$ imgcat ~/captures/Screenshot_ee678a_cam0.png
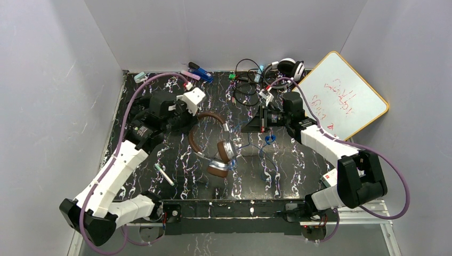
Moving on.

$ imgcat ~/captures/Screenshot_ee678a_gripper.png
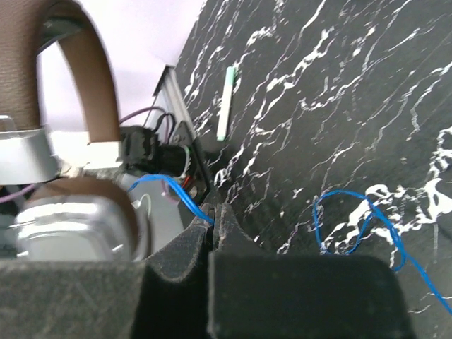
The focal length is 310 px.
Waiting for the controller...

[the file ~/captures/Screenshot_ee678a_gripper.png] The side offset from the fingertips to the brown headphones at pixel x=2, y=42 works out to 3.9 inches left.
